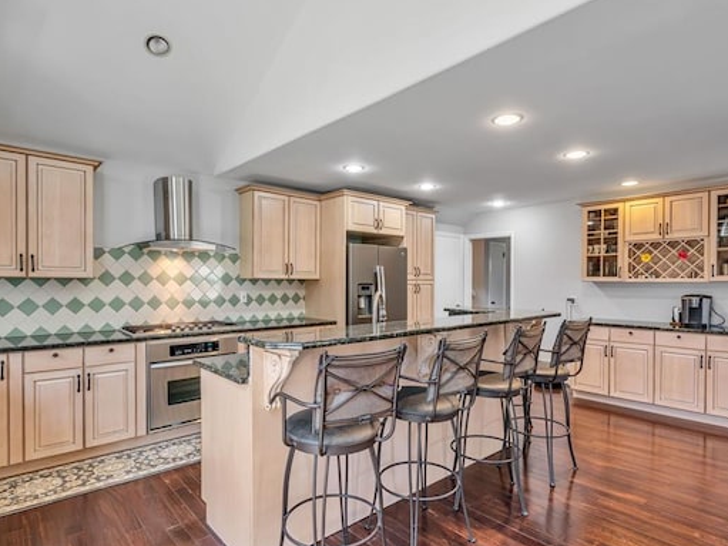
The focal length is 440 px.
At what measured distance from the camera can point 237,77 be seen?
126 inches

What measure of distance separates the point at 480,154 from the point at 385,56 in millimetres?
1409

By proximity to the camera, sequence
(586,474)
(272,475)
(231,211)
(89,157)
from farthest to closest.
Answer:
(231,211), (89,157), (586,474), (272,475)

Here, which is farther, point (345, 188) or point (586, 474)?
point (345, 188)

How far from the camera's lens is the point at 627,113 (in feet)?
8.42

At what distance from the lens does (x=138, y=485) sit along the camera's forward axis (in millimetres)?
2899

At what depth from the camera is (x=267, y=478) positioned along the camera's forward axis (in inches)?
81.7

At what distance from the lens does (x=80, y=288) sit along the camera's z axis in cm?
366

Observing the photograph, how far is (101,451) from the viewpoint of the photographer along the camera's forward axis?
11.0 feet

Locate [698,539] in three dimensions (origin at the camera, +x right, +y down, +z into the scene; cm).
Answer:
(175, 139, 223)

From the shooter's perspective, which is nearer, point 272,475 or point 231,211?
point 272,475

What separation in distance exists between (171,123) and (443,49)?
7.91 ft

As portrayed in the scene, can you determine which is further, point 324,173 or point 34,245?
point 324,173

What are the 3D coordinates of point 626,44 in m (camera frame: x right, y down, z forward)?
(1.10, -0.96, 1.81)

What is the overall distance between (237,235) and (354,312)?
1.44 meters

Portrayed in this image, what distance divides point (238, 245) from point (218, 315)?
2.42ft

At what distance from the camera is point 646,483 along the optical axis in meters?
2.85

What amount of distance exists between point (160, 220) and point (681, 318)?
5172mm

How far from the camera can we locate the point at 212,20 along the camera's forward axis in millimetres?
2766

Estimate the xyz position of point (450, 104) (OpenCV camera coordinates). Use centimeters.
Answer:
(49, -94, 243)

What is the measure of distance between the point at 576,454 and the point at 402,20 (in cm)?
327

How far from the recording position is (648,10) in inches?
62.7

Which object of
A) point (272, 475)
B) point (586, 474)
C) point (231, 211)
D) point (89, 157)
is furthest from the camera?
point (231, 211)
